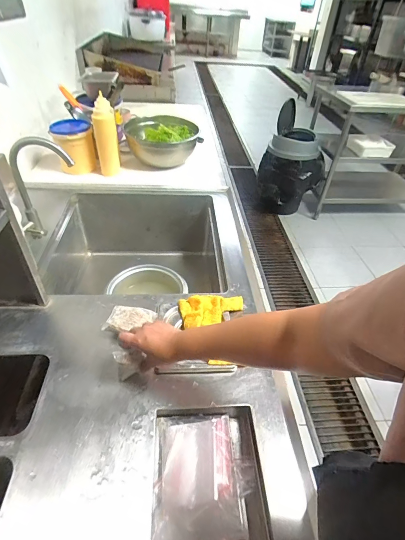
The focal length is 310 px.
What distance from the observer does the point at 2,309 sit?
69.6 centimetres

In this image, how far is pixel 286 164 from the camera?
247.8 cm

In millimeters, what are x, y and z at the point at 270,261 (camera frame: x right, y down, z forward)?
(478, -63, 2156)

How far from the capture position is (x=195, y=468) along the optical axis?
0.470 m

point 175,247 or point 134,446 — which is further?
point 175,247

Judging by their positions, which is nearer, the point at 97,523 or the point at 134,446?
the point at 97,523

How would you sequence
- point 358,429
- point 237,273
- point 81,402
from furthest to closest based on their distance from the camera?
1. point 358,429
2. point 237,273
3. point 81,402

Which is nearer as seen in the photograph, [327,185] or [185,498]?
[185,498]

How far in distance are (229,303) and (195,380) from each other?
200 millimetres

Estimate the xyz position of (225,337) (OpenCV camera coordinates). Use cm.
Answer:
(3.2, 9.3, 42.3)

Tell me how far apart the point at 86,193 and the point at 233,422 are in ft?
2.940

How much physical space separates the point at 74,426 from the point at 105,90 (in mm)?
1540

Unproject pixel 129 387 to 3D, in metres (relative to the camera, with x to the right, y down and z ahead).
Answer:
(-0.136, 0.220, 0.572)

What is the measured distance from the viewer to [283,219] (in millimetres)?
2839

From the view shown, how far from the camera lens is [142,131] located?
139.3cm

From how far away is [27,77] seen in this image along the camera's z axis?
135.5cm

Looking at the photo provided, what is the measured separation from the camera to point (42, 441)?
498mm

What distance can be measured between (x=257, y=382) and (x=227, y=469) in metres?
0.163

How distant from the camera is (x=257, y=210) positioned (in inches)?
101.01

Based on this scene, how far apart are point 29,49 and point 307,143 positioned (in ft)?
6.070

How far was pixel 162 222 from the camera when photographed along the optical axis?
3.956 feet

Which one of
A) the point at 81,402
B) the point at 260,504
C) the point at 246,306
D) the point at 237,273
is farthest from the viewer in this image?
the point at 237,273

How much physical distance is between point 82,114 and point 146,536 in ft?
4.812
